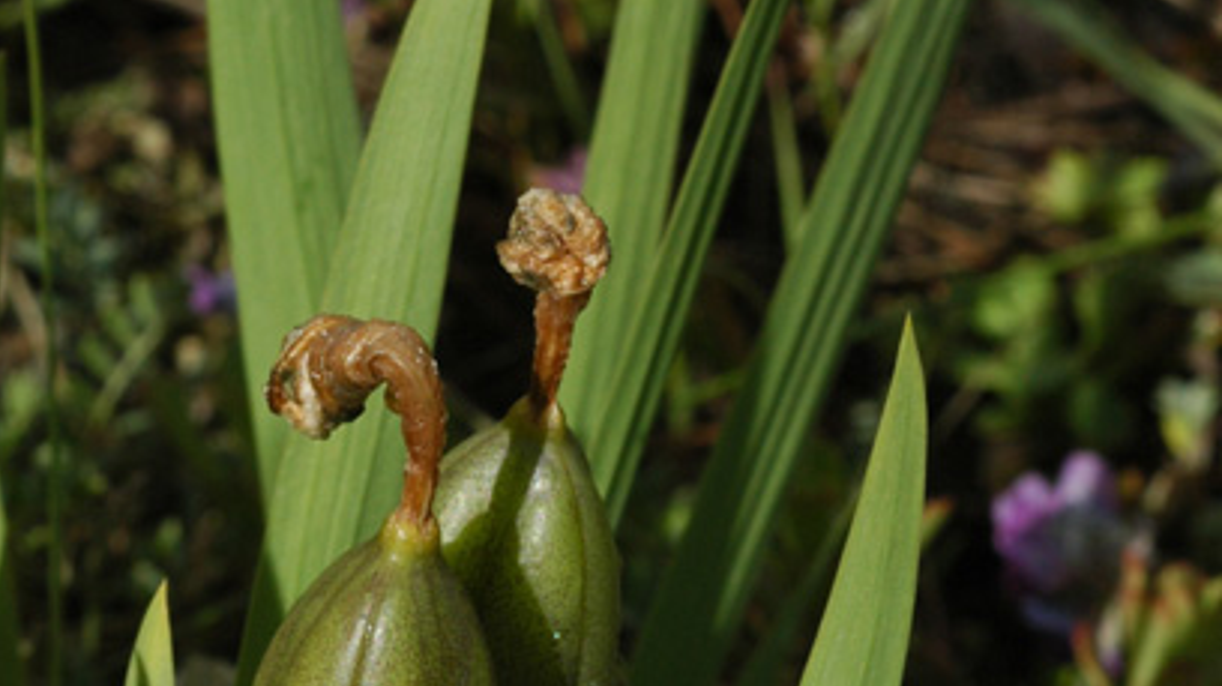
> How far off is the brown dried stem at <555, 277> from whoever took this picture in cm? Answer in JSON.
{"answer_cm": 25.2}
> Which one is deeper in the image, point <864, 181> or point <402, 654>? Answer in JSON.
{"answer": "point <864, 181>"}
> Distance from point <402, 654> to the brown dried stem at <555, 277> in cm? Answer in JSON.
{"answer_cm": 3.0}
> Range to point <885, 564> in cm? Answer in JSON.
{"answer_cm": 25.3}
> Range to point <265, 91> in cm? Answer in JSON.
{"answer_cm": 33.2}
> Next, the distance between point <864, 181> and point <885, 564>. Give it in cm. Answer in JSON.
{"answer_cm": 10.0}
